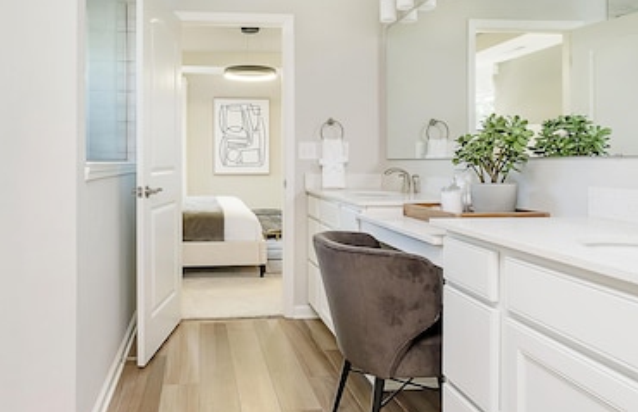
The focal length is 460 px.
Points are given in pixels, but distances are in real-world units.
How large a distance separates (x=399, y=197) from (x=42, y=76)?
6.53 ft

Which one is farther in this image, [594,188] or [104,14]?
[104,14]

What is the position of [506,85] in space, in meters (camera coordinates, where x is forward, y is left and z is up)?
(2.22, -0.82, 0.56)

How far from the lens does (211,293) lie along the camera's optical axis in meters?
3.72

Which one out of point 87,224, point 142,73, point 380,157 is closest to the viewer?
point 87,224

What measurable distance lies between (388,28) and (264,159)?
3.71 metres

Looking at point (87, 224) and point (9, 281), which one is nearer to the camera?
point (9, 281)

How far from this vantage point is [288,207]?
332 cm

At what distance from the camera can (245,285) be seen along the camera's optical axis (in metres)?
3.98

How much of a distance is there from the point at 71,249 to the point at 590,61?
1916 mm

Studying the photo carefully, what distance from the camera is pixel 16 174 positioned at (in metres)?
1.28

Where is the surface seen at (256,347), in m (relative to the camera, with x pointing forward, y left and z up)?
(2.78, 0.39, -0.81)

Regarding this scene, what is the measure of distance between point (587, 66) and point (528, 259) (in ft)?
3.07

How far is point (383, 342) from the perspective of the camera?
173cm

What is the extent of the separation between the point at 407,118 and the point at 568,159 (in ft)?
4.02

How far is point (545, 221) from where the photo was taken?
1.75m

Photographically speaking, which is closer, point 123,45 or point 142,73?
point 142,73

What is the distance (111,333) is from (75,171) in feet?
3.56

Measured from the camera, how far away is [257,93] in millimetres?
6585

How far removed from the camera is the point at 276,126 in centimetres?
671

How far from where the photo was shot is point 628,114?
1688 millimetres

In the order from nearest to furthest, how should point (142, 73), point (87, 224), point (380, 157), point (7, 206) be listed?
1. point (7, 206)
2. point (87, 224)
3. point (142, 73)
4. point (380, 157)

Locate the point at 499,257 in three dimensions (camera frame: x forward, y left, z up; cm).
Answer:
(137, -47, -13)
